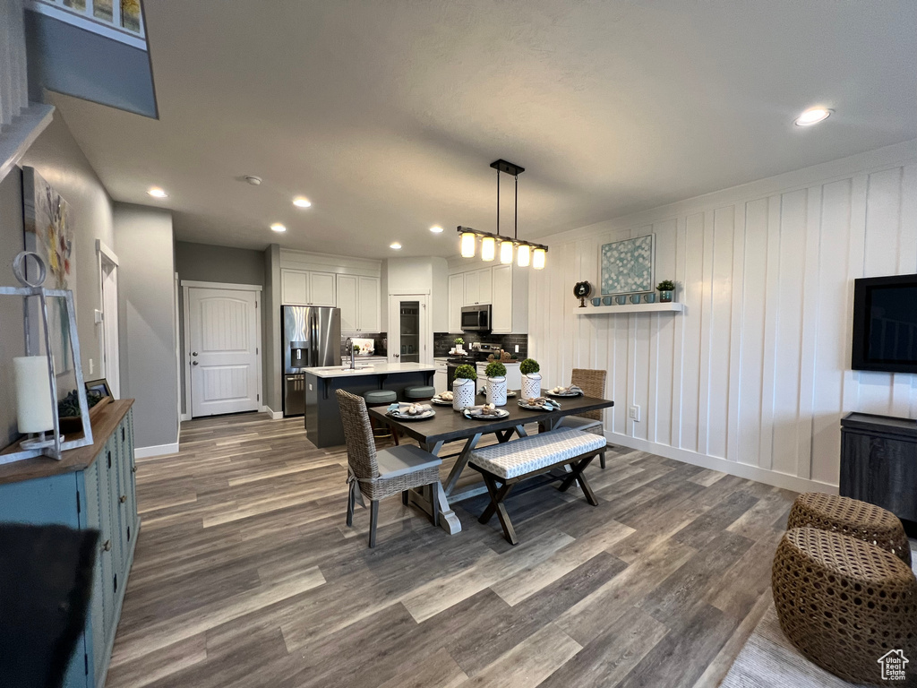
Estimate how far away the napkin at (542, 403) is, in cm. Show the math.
Edges: (518, 402), (560, 405)
Actual size ≈ 31.9 cm
Size in the image = √((560 − 518)² + (405 − 402)²) = 42 px
Focal length ≈ 380 px
Depth = focal length × actual size ÷ size in the image = 380 × 31.9 ÷ 42 = 288.6 cm
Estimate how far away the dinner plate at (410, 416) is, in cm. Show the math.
Edges: (387, 415), (435, 413)
Actual size ≈ 32.3 cm
Size in the image = √((435 − 387)² + (415 − 413)²) = 48 px
Depth = focal length × actual size ÷ size in the image = 380 × 32.3 ÷ 48 = 255.7 cm
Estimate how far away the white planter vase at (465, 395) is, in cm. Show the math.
Edges: (460, 378), (460, 411)
Actual size ≈ 24.5 cm
Size in the image = 411 − 378 = 33 px
Depth = focal length × actual size ÷ size in the image = 380 × 24.5 ÷ 33 = 282.1 cm
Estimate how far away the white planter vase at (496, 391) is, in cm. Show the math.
Edges: (496, 376), (496, 406)
Actual size ≈ 22.6 cm
Size in the image = 406 − 376 = 30 px
Depth = focal length × actual size ÷ size in the image = 380 × 22.6 ÷ 30 = 286.3 cm
